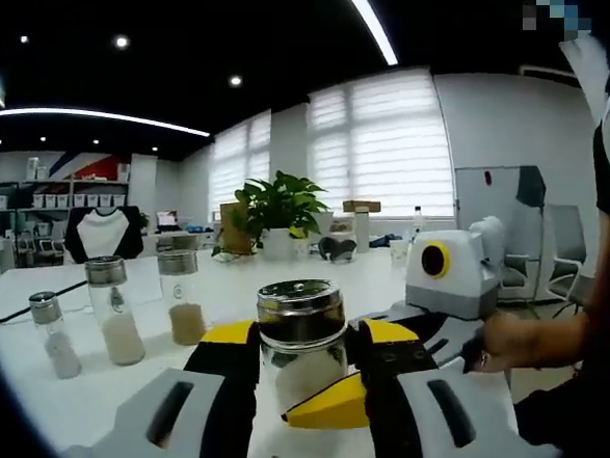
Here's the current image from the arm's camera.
Which has the larger depth value, the spot at pixel x=196, y=233 or the spot at pixel x=247, y=188? the spot at pixel x=196, y=233
For the spot at pixel x=343, y=161 and the spot at pixel x=268, y=361, which is farther from the camera? the spot at pixel x=343, y=161
I want to know how far the spot at pixel x=432, y=160 is from the camera. 1.89 m
What's the length of the vector from the spot at pixel x=440, y=182 to the spot at pixel x=397, y=340? 2.28 m
I need to know which of the spot at pixel x=440, y=182 and the spot at pixel x=397, y=340 is farther from the camera. the spot at pixel x=440, y=182
